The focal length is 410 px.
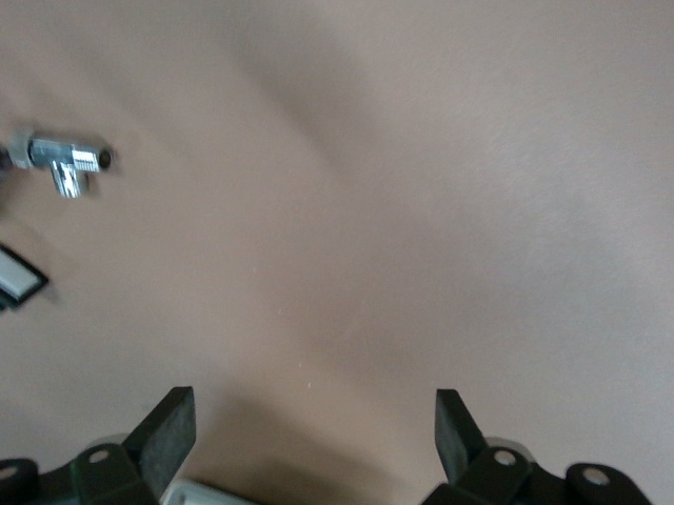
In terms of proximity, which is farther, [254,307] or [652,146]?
[254,307]

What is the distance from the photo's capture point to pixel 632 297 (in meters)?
0.293

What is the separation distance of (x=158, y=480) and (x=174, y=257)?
0.716 feet

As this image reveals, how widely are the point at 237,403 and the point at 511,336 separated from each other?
0.260 m

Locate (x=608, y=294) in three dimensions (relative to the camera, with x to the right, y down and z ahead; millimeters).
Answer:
(194, 27, 294)

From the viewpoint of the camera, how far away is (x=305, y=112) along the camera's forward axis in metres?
0.254

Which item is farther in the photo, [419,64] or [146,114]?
[146,114]

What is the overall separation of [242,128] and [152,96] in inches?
2.39

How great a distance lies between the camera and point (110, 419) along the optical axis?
16.93 inches

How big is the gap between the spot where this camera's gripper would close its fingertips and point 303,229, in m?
0.154

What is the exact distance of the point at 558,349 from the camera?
32.3 cm

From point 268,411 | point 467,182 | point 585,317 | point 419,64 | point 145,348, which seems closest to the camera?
point 419,64

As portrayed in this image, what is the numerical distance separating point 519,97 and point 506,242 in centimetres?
9.6

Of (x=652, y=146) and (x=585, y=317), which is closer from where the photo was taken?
(x=652, y=146)

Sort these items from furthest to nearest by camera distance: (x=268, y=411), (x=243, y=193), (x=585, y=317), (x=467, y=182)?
(x=268, y=411) → (x=585, y=317) → (x=243, y=193) → (x=467, y=182)

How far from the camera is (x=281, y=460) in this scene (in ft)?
1.427

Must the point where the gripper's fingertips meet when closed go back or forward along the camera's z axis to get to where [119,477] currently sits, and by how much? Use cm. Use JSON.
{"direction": "back", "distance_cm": 7.0}

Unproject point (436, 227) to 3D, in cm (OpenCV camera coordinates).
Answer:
(6.7, -2.0, 28.3)

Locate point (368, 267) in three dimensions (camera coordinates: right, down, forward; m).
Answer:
(0.021, 0.008, 0.304)

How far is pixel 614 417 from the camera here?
35.3 cm

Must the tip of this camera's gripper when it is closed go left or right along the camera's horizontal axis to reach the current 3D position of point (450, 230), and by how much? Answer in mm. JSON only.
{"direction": "right", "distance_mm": 86}

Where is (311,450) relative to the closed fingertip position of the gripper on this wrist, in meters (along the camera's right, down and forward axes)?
(-0.020, 0.139, 0.257)

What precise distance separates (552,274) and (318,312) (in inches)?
6.97

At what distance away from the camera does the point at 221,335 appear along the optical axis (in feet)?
1.159

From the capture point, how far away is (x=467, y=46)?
22.7 cm

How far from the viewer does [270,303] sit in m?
0.330

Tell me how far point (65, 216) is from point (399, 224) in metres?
0.253
